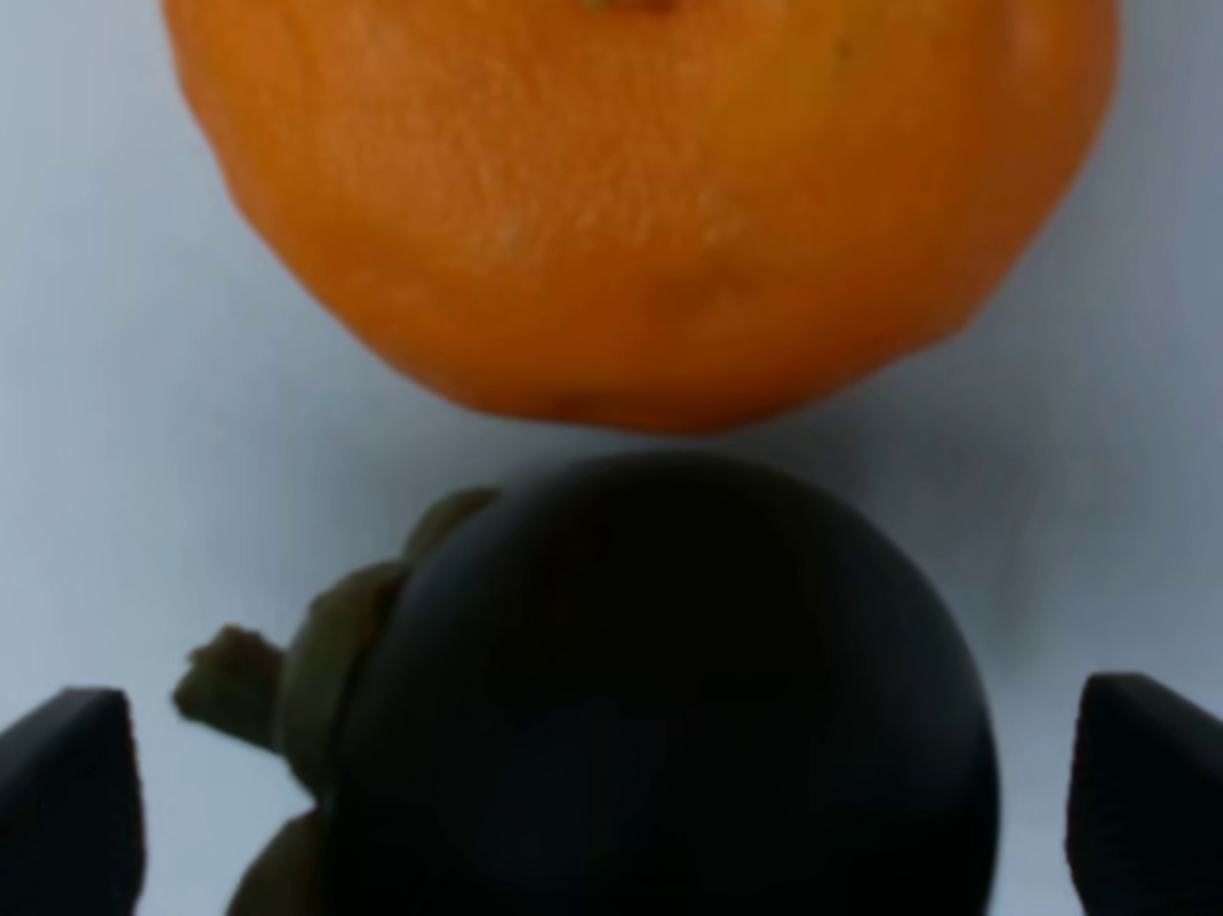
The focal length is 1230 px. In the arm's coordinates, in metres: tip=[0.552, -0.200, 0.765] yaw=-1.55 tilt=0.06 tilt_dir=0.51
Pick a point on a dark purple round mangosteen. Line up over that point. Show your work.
Dark purple round mangosteen: pixel (660, 689)
Going straight down, the gripper lands at: (608, 601)
Gap right in the image ≈ 0.003 m
Gap up in the image ≈ 0.019 m (as if seen from straight overhead; perspective puts the point's pixel below the landing spot)
Image right, in the arm's axes = (cos(yaw), sin(yaw)) = (cos(-1.55), sin(-1.55)) = (0.021, -1.000)
Image up, in the arm's axes = (-sin(yaw), cos(yaw)) = (1.000, 0.021)
Move = gap right × image right + gap up × image up = 0.003 × (0.021, -1.000) + 0.019 × (1.000, 0.021) = (0.019, -0.003) m
New position = tip + move = (0.552, -0.200) + (0.019, -0.003) = (0.571, -0.203) m
Distance to move = √(0.019² + (-0.003)²) = 0.019 m
Lined up before moving (within 0.02 m)? 0.019 < 0.02, so yes
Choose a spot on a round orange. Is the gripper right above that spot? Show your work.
Round orange: pixel (631, 158)
Going straight down, the gripper lands at: (608, 601)
Gap right in the image ≈ 0.001 m
Gap up in the image ≈ 0.058 m
Image right, in the arm's axes = (cos(yaw), sin(yaw)) = (cos(-1.55), sin(-1.55)) = (0.021, -1.000)
Image up, in the arm's axes = (-sin(yaw), cos(yaw)) = (1.000, 0.021)
Move = gap right × image right + gap up × image up = 0.001 × (0.021, -1.000) + 0.058 × (1.000, 0.021) = (0.058, 0.000) m
New position = tip + move = (0.552, -0.200) + (0.058, 0.000) = (0.610, -0.200) m
Distance to move = √(0.058² + 0.000²) = 0.058 m
Lined up (within 0.02 m)? 0.058 ≥ 0.02, so no
